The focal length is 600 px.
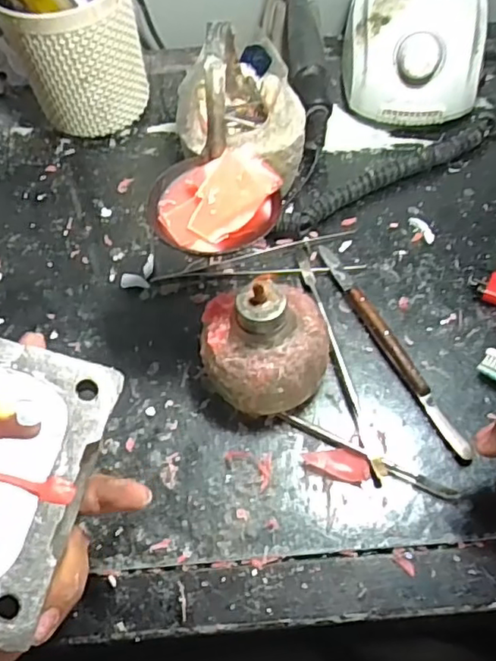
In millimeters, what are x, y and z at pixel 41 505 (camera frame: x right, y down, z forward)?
(-92, 78, 268)

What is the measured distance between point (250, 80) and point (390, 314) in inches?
7.50

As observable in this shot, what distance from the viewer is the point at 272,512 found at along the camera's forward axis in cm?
34.1

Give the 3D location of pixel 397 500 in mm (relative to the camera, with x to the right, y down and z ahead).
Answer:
(86, 98, 340)

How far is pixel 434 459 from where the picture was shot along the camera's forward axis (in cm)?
34.6

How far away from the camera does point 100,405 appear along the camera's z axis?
292 millimetres

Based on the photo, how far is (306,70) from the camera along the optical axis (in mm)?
452

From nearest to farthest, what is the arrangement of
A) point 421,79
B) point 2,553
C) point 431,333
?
point 2,553
point 431,333
point 421,79

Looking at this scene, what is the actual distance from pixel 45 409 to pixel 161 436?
98 millimetres

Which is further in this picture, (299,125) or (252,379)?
(299,125)

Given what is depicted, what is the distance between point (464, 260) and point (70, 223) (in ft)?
0.955

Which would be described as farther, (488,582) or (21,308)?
(21,308)

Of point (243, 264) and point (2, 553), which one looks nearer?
point (2, 553)

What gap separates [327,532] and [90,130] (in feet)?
1.178

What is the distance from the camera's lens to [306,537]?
0.335 metres

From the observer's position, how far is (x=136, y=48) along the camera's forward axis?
1.576 ft

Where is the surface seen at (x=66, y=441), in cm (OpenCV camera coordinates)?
(-8.5, 5.2, 28.1)

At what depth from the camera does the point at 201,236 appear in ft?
1.046

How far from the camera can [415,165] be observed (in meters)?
0.451

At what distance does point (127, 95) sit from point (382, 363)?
0.965ft

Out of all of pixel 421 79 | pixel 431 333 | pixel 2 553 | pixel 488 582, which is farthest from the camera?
pixel 421 79

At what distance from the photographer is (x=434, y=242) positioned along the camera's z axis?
0.431 meters

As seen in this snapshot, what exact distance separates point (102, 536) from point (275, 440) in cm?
11.4
